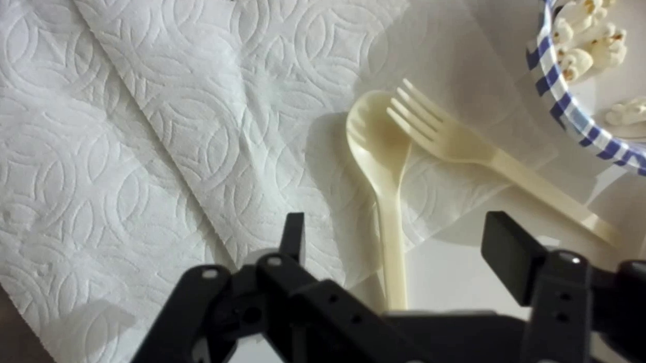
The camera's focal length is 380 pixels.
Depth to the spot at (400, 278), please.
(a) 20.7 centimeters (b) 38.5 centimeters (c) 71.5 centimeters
a
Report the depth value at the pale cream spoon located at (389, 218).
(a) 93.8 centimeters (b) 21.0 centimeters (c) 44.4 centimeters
b
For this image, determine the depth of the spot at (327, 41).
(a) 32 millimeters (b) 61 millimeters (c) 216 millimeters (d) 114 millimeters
c
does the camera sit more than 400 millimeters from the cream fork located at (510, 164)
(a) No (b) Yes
a
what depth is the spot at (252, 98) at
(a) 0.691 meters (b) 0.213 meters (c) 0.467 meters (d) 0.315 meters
b
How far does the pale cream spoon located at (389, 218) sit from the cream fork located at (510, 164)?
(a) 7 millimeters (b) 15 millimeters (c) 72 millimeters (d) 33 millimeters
c
